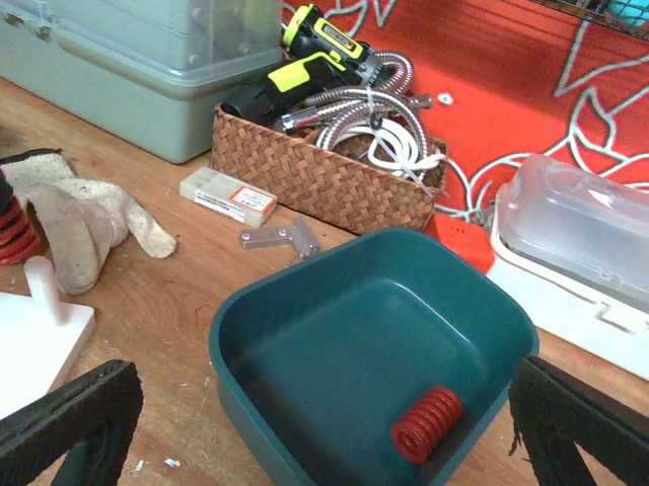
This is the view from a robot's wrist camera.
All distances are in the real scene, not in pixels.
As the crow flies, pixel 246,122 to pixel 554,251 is 332 millimetres.
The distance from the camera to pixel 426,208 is 406 millimetres.
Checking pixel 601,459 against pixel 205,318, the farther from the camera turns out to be pixel 205,318.
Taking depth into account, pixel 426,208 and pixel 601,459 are 354 millimetres apart.
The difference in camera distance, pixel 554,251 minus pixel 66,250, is 69 millimetres.
